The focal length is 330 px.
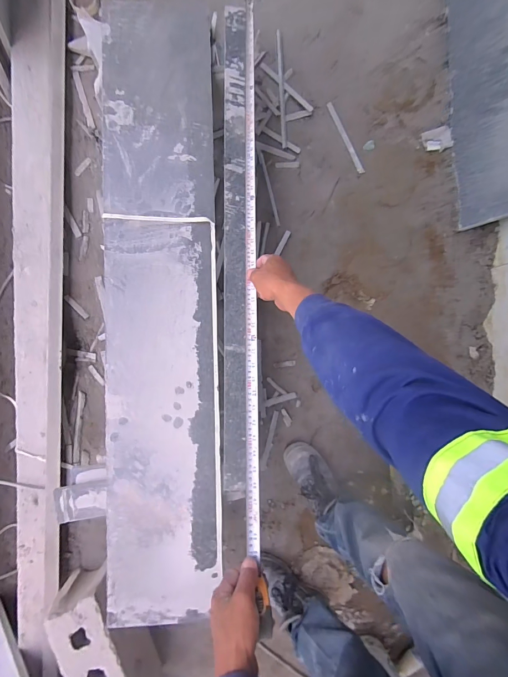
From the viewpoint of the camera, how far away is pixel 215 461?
79.9 cm

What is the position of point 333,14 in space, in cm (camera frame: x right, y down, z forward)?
(26.3, -107.8, 109.7)

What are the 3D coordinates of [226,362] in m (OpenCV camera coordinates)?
(-0.069, 0.060, 0.824)

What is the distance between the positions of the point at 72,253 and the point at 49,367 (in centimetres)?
35.7

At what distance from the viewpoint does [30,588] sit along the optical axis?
99.9 centimetres

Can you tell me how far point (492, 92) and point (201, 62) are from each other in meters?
0.875

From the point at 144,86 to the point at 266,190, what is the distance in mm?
426

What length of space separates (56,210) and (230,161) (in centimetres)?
56.4

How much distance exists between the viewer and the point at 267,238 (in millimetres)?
1065

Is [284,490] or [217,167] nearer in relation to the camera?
[217,167]

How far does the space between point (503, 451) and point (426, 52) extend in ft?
4.809

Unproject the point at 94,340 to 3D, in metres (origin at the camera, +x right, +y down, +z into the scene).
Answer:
(-0.512, 0.008, 1.058)

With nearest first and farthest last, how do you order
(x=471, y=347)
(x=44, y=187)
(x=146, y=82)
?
(x=146, y=82) < (x=44, y=187) < (x=471, y=347)

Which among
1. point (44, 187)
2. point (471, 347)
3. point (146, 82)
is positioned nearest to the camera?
point (146, 82)

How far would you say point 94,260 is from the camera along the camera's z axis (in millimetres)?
1053

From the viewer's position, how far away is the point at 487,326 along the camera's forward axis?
1.105 meters

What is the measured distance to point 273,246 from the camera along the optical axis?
1.064 m

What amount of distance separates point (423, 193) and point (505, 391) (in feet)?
2.263

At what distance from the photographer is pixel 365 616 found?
1084 mm

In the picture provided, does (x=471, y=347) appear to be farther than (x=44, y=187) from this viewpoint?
Yes

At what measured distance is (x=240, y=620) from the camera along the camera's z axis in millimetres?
424

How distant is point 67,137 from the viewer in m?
1.021
